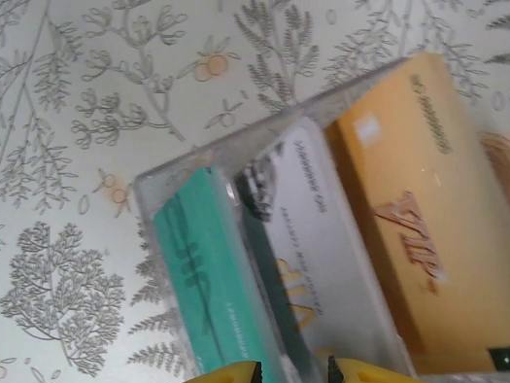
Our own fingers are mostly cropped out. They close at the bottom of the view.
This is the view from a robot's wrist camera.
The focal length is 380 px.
1. What's the sideways correction so the jaws line up with the credit cards at (444, 224) in centimetres? Roughly is fine. Spell it out.
right four centimetres
2. How much more forward travel do the fingers need to be level with the credit cards at (444, 224) in centimetres? Roughly is fine. Spell it out.
three centimetres
